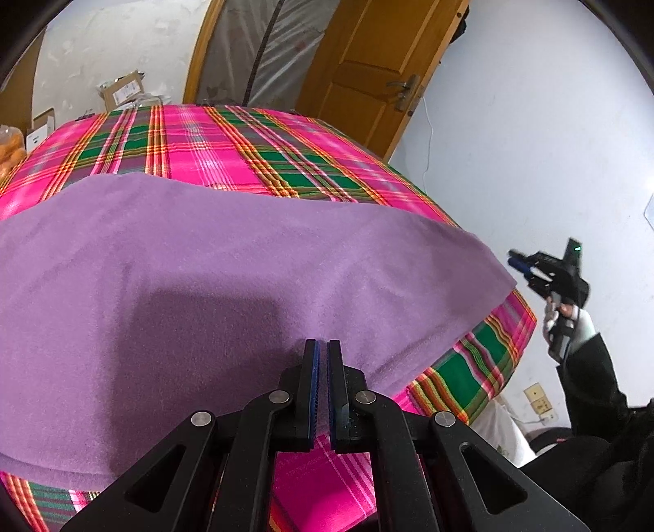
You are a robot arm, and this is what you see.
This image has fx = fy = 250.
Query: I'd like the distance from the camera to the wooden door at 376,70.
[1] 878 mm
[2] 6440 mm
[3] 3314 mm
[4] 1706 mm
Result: 1
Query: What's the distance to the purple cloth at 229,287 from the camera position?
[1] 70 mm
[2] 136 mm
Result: 2
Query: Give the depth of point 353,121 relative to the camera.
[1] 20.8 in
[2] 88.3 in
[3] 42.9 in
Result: 3
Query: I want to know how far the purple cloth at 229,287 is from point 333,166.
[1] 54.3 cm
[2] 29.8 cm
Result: 2
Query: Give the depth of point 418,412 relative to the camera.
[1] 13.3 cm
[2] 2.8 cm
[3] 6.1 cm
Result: 1
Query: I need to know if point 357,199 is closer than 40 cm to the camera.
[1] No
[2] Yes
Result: 2
